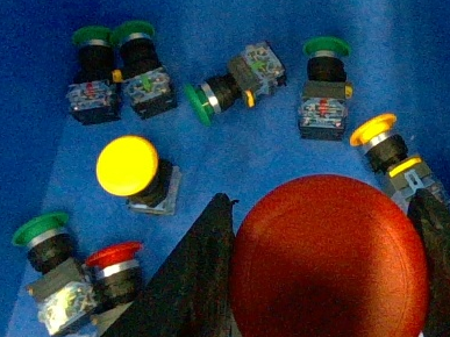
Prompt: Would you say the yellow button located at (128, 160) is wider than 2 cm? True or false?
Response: true

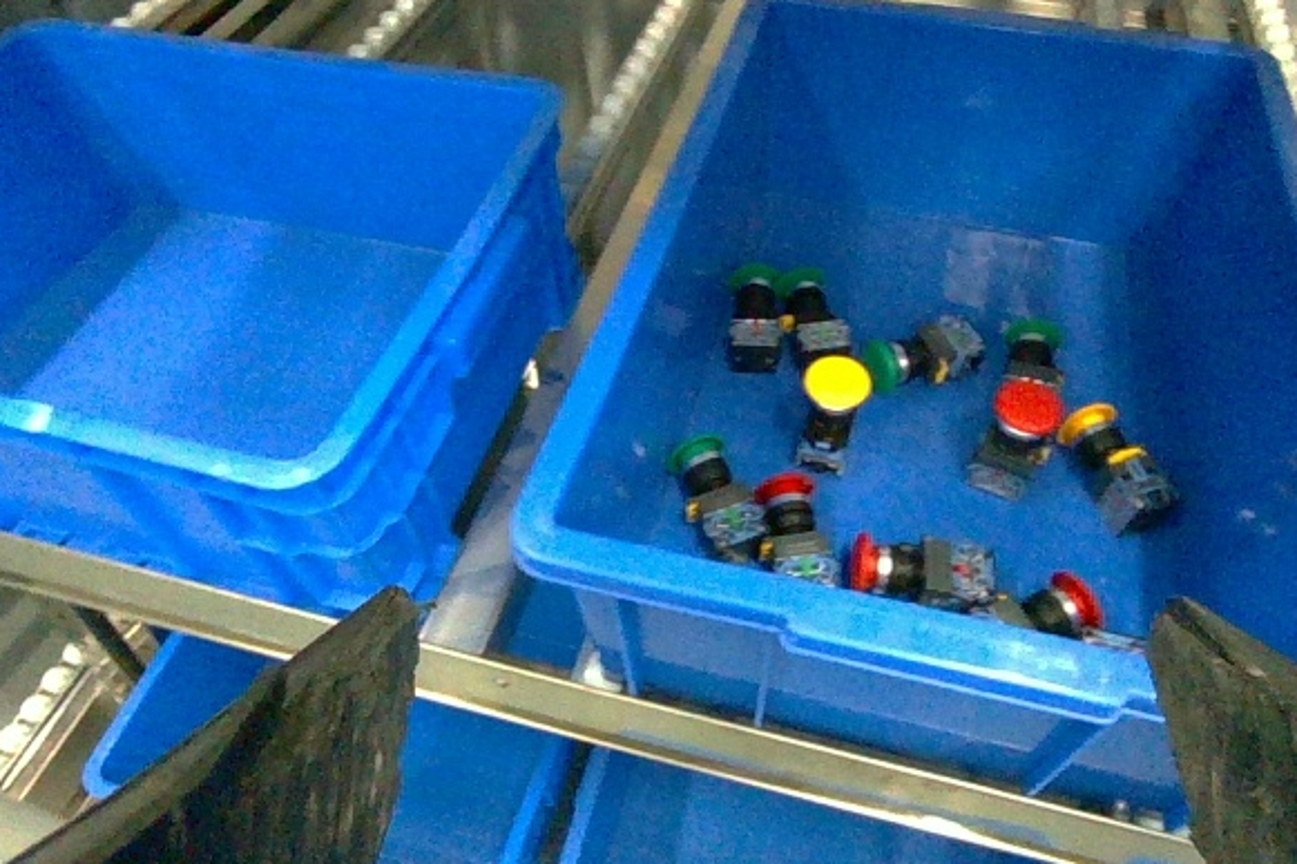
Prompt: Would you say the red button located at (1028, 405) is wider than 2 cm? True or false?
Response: true

